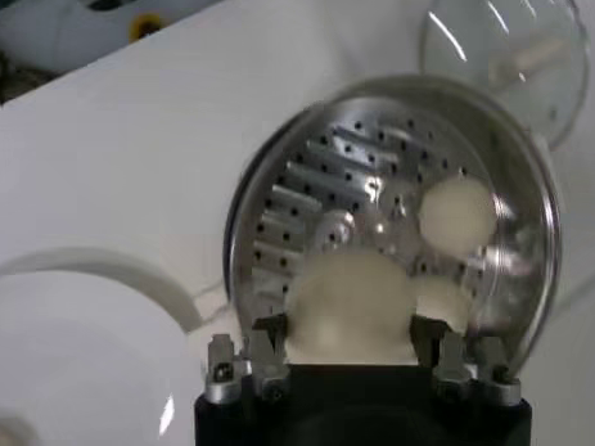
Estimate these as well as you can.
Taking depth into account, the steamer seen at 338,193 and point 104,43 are 0.795 m apart.
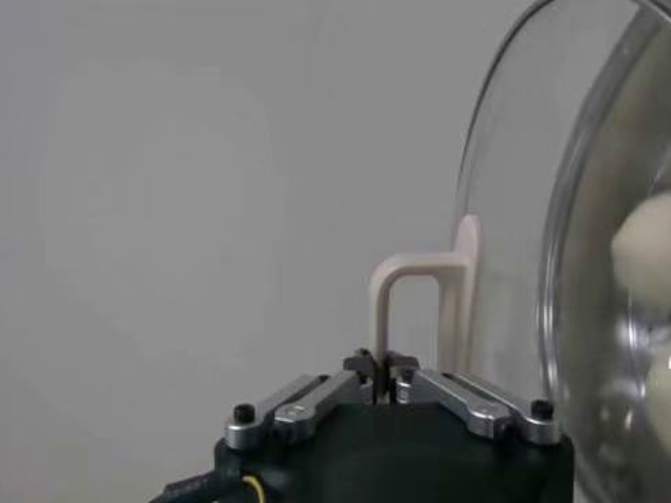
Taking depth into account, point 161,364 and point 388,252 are 0.316 m apart.
